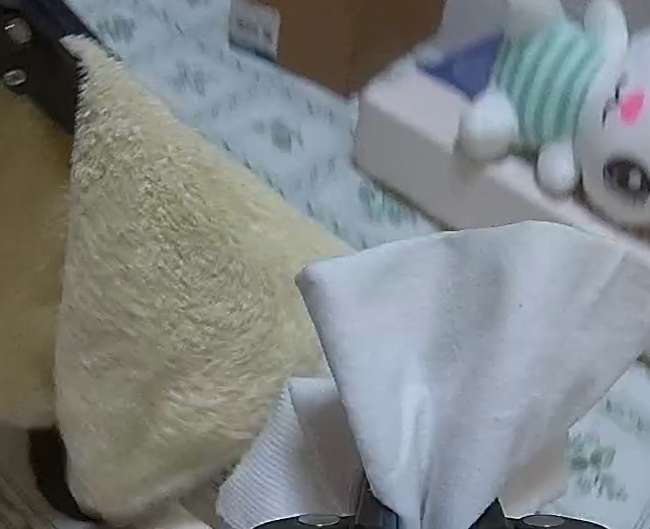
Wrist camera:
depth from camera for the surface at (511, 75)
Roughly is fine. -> Around 17 in.
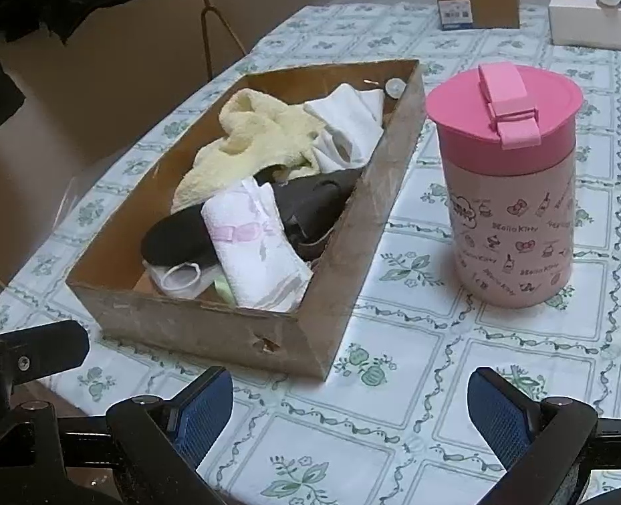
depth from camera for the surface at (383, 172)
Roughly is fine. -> Around 15 in.
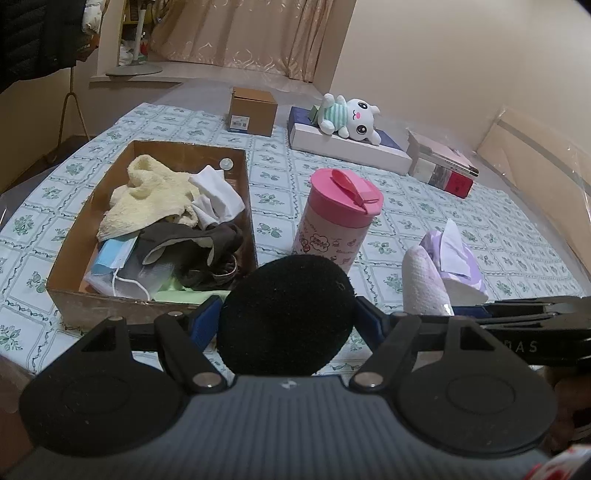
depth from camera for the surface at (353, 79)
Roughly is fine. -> Around 54 in.
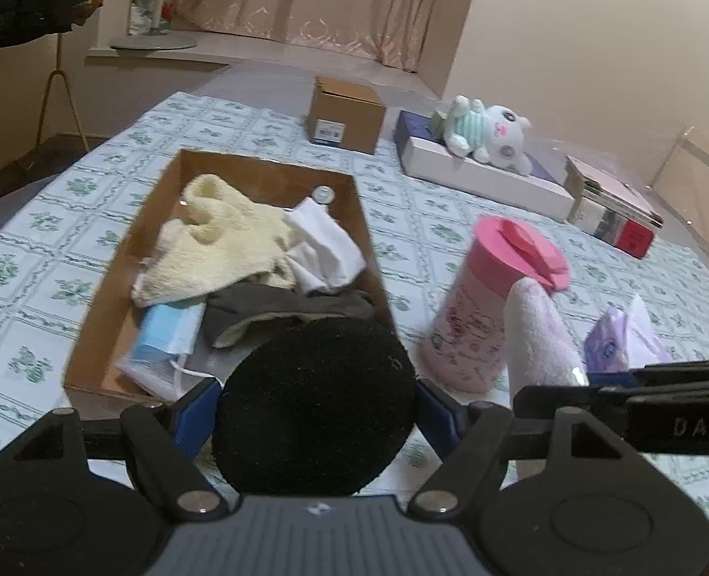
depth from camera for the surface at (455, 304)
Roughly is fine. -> Around 13 in.
